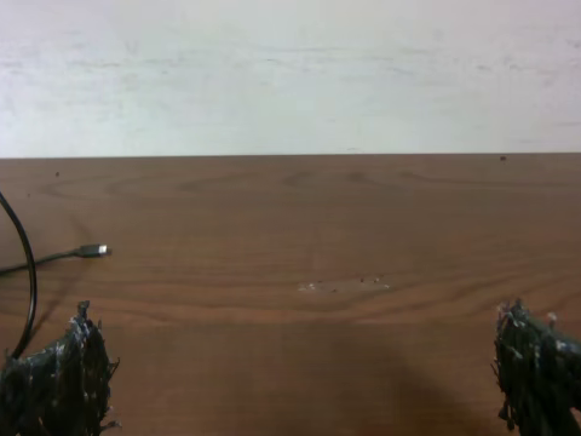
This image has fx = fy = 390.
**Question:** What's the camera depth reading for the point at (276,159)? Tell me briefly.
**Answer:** Approximately 599 mm.

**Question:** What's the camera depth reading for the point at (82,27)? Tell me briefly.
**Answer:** Approximately 511 mm.

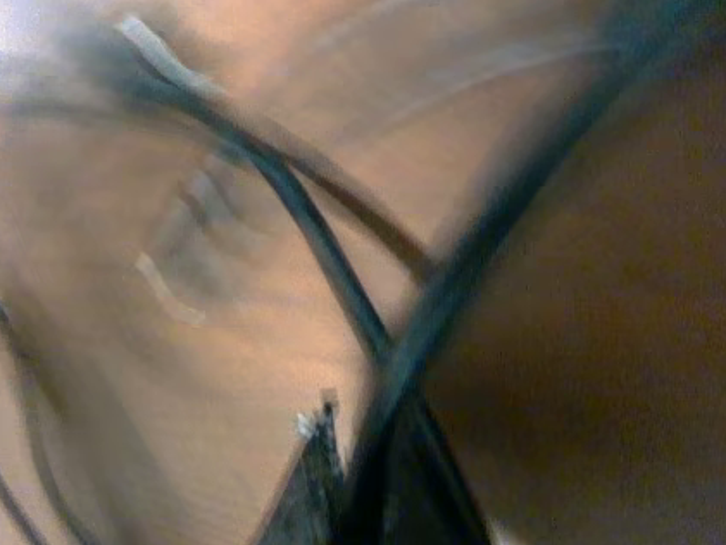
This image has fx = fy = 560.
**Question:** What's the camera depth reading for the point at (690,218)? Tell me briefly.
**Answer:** Approximately 68 mm.

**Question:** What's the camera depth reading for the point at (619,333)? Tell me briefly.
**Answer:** Approximately 75 mm.

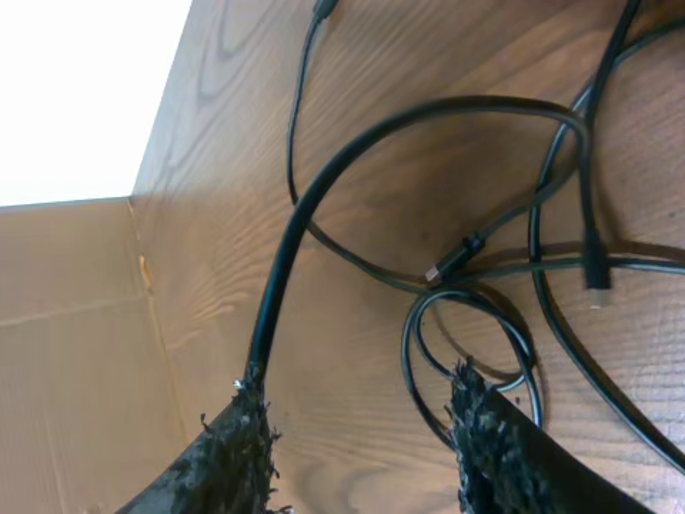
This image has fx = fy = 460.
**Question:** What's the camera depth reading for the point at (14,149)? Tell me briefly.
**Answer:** Approximately 723 mm.

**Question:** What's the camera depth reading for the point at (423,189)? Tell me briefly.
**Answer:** Approximately 281 mm.

